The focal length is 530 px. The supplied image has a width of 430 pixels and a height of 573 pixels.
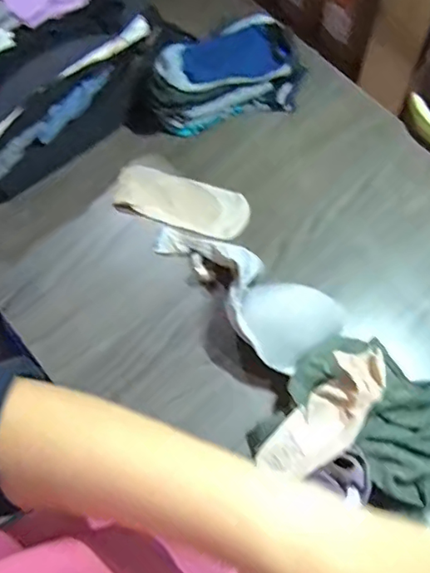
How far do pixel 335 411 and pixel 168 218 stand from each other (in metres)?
0.350

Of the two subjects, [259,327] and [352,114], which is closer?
[259,327]

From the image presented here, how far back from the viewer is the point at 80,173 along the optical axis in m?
0.761

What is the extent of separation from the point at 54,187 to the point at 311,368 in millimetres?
435

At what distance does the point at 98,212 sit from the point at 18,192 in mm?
133

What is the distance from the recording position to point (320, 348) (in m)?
0.580

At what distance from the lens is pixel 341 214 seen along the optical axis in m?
0.722

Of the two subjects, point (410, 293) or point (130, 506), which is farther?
point (410, 293)

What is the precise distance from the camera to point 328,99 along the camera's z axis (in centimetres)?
78.9

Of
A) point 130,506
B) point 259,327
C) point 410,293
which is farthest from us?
point 410,293

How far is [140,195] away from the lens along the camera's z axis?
74.0cm

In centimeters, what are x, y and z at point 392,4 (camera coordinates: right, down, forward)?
(27.3, -43.2, 81.2)

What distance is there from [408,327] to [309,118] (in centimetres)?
34.4

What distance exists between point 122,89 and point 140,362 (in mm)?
408

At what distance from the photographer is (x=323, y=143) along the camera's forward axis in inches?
30.28

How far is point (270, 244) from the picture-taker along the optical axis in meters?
0.714

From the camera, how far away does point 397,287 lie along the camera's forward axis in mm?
669

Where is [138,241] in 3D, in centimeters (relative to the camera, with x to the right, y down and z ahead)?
(-10.0, -5.9, 71.3)

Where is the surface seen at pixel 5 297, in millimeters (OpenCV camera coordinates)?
(-265, 14, 695)

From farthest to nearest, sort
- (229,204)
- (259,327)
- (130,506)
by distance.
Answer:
(229,204), (259,327), (130,506)

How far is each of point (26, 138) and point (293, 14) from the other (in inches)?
27.97

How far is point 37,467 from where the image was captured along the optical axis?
27.6 centimetres

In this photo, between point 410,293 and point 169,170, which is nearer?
point 410,293
